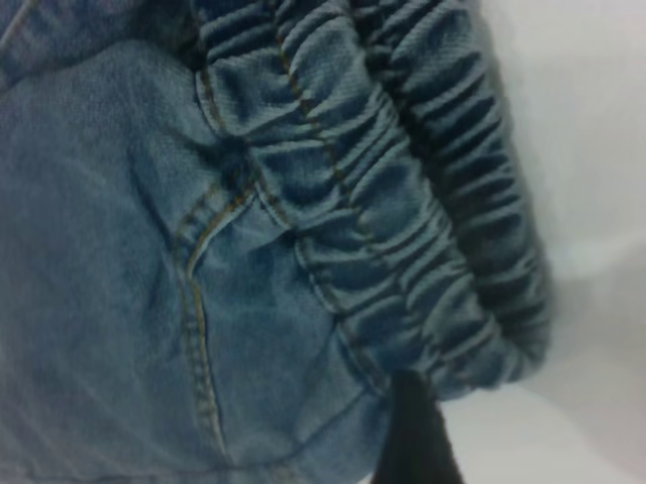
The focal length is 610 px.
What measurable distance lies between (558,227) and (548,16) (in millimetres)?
45

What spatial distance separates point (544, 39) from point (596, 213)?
0.127 feet

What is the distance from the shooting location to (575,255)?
140 mm

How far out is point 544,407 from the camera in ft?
0.510

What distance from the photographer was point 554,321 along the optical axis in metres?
0.149

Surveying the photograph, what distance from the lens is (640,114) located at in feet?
0.405

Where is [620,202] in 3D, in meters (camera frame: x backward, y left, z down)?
(-0.131, -0.064, -0.010)

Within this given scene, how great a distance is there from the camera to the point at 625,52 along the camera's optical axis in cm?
12.2

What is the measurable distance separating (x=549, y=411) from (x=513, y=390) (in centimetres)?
1.0

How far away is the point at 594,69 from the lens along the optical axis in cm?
12.6

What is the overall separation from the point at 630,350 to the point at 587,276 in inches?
0.77

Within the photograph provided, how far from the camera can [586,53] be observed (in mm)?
126

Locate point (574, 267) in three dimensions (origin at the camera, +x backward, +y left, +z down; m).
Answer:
(-0.140, -0.058, 0.005)

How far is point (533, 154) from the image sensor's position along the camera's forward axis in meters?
0.138

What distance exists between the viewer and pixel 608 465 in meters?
0.151

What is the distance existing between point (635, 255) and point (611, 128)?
0.028 m

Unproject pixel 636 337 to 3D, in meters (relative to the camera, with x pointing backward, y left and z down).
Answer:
(-0.139, -0.071, 0.020)
